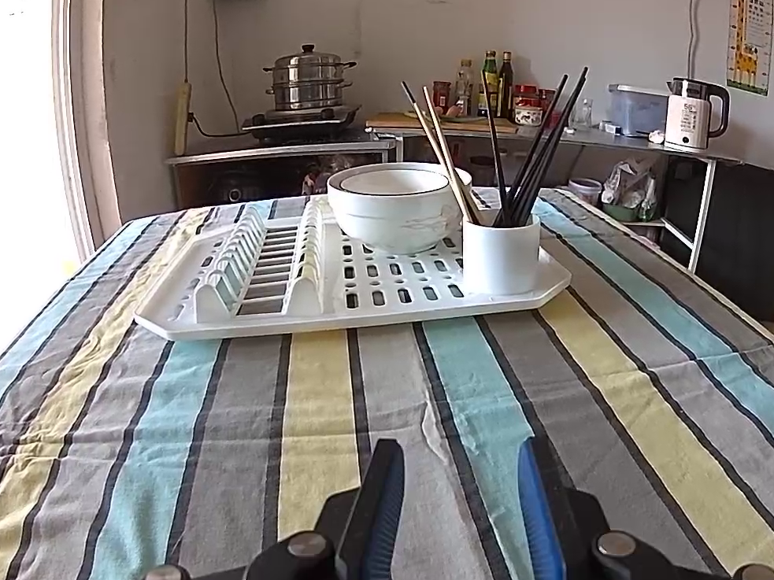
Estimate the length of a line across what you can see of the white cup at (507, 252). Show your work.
Actual span ≈ 6.5 cm
Endpoints: (462, 252), (538, 252)
Span in the image = 538 - 462 = 76 px
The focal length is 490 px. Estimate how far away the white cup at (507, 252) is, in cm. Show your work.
Depth = focal length · actual span / span in the image = 490 · 6.5 / 76 = 41.9 cm
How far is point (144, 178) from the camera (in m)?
1.15
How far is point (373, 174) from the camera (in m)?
0.54
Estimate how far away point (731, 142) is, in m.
1.73
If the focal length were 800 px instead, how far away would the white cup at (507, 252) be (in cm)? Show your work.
Depth = focal length · actual span / span in the image = 800 · 6.5 / 76 = 68.4 cm
